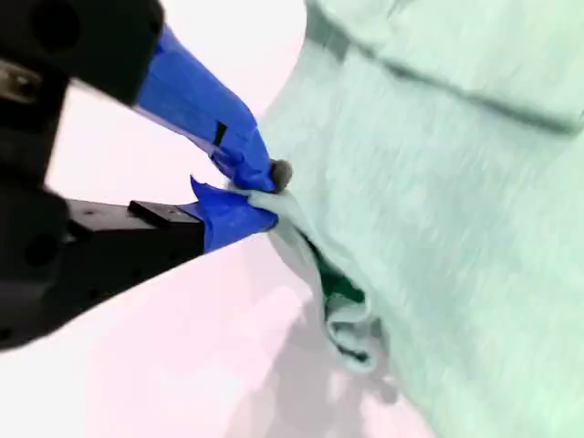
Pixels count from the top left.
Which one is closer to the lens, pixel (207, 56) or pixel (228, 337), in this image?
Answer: pixel (228, 337)
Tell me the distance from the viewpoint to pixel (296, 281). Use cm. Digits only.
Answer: 16.7
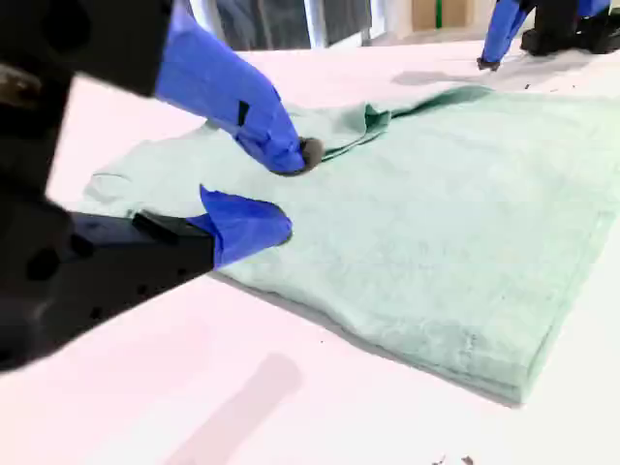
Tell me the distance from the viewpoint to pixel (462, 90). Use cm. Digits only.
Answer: 24.0
